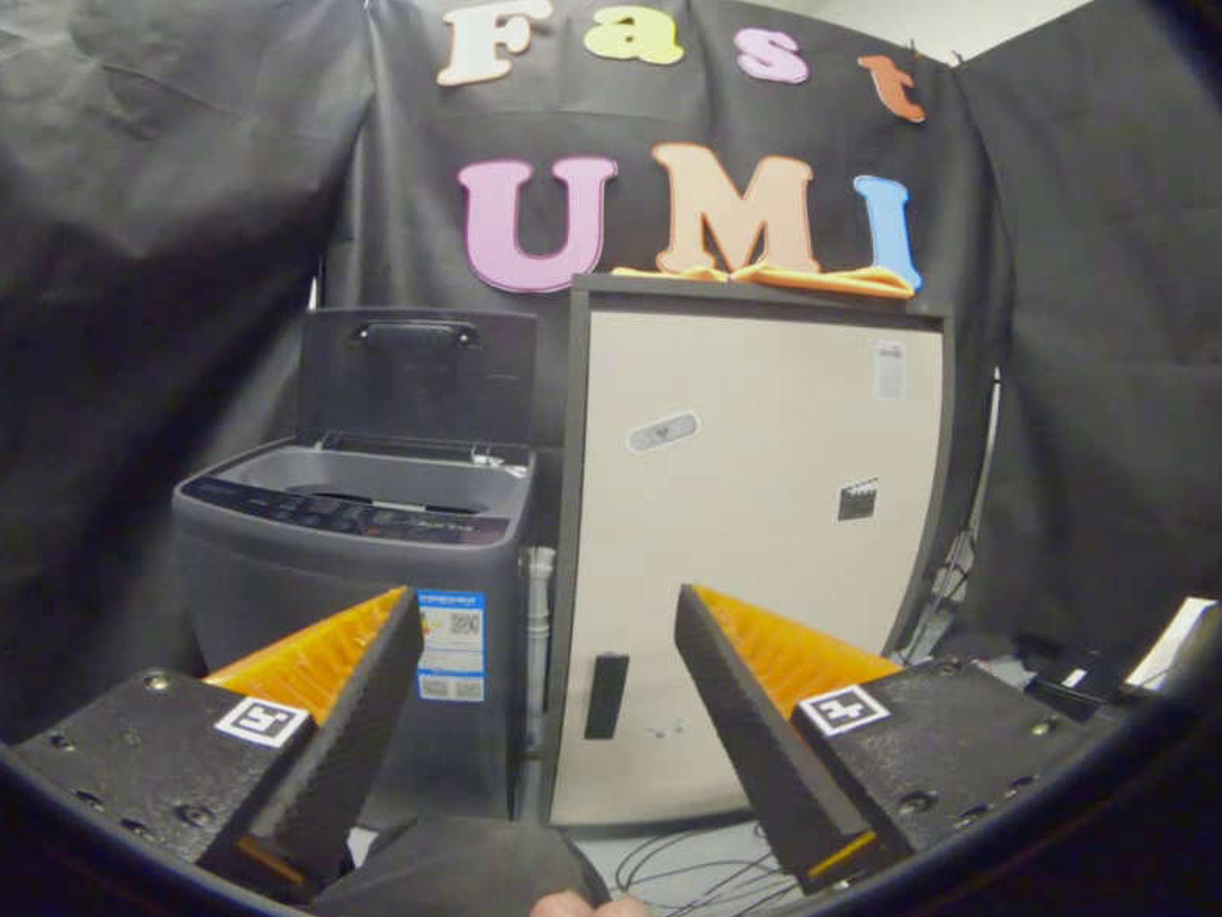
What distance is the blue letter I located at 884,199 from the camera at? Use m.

0.863 meters

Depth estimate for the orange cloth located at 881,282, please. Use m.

0.388 meters

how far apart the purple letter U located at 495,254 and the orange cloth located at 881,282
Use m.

0.693 meters

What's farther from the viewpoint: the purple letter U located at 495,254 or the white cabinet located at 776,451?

the purple letter U

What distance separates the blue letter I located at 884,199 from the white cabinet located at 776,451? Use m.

0.871 meters

